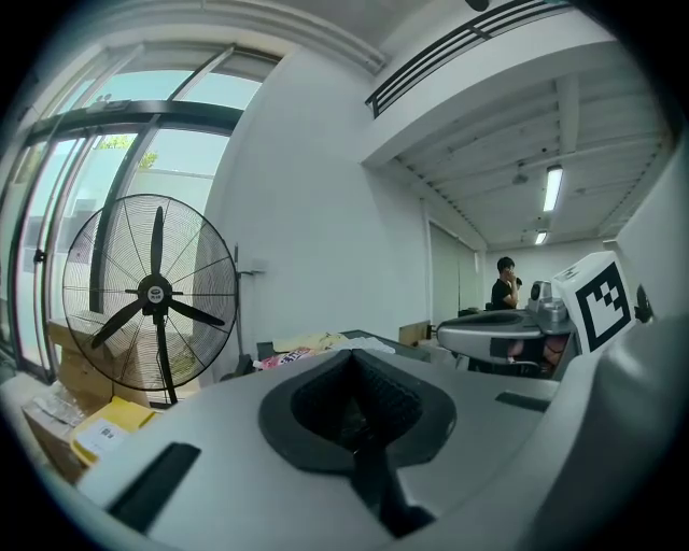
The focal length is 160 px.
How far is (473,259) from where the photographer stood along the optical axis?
13.224 ft

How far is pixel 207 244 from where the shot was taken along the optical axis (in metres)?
0.628

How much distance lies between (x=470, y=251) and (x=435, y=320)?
9.870 ft

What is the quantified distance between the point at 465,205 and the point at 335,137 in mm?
2533

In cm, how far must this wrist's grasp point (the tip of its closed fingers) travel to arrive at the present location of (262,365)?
46.3

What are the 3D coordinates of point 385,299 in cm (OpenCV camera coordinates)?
(38.1, 24.9, 149.3)

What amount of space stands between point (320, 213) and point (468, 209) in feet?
9.844

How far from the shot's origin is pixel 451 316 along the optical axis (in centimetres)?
281.7

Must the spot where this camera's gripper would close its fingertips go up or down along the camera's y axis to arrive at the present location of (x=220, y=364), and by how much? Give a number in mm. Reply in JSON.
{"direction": "down", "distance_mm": 449}

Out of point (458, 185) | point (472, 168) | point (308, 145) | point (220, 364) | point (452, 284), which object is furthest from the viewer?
point (452, 284)

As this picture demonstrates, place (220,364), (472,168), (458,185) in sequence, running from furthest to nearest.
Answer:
(458,185) → (472,168) → (220,364)

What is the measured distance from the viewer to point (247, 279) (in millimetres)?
856

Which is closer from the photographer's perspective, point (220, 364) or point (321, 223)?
point (220, 364)

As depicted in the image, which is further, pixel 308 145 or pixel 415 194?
pixel 415 194

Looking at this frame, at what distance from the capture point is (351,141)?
136.9 centimetres

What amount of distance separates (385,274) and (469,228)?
3.340 meters

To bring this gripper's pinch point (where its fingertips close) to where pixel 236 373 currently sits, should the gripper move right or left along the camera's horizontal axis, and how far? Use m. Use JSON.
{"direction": "left", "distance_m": 0.546}

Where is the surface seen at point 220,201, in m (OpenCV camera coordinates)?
(-0.732, -0.419, 0.768)

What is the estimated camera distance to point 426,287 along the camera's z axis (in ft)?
6.498

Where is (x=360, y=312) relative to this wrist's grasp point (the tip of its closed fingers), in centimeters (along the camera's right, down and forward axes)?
(11.2, 26.8, 119.4)

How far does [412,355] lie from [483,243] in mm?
5618

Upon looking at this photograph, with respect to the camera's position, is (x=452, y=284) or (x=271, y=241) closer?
(x=271, y=241)

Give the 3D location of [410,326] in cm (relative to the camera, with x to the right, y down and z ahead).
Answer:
(72.5, 59.4, 169.1)

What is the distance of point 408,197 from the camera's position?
74.20 inches

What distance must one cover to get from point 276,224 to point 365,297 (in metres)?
0.885

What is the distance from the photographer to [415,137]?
42.43 inches

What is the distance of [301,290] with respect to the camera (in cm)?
104.2
